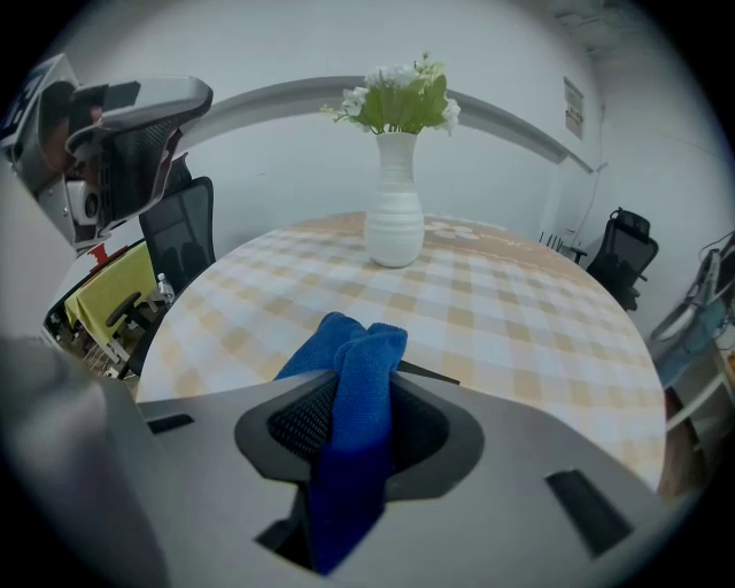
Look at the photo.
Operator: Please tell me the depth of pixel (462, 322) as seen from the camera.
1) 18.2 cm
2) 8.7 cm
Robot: 1
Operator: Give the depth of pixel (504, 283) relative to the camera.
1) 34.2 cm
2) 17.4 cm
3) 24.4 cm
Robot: 3
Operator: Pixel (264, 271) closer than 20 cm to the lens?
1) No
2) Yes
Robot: 1
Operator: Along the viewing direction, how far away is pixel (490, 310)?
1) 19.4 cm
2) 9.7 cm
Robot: 1
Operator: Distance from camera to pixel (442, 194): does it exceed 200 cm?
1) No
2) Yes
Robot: 1
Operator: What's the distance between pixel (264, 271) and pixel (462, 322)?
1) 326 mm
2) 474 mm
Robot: 1
